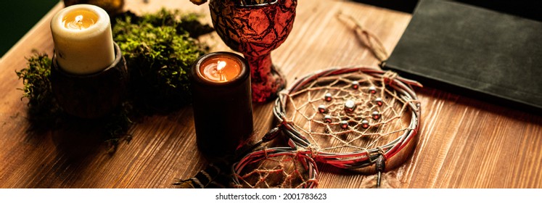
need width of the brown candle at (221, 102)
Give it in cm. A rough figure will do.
6 centimeters
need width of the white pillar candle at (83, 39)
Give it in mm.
64 millimeters
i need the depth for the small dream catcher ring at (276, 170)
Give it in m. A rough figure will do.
0.92 meters
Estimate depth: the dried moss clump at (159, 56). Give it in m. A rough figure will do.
0.98 meters
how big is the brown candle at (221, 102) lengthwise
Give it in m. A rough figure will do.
0.11 meters
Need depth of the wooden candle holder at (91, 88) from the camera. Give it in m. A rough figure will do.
0.92 meters
